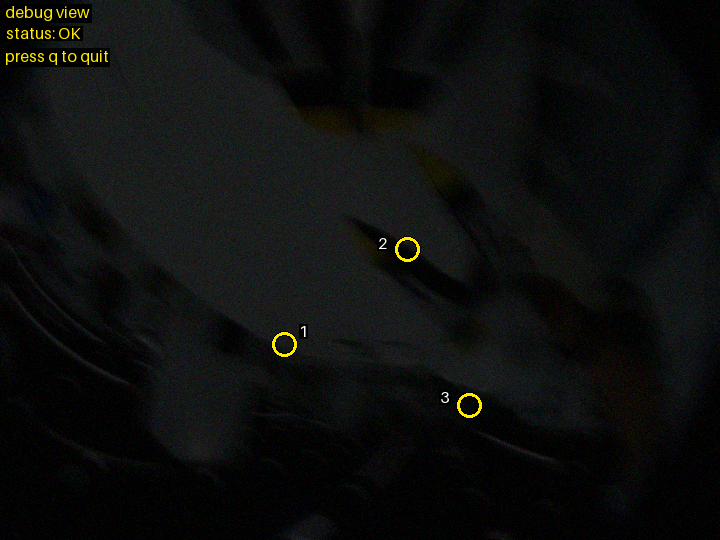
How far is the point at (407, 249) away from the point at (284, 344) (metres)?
1.40

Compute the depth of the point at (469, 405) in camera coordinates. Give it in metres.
3.65

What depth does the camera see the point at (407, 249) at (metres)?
0.19

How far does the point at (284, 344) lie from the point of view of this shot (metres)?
1.36

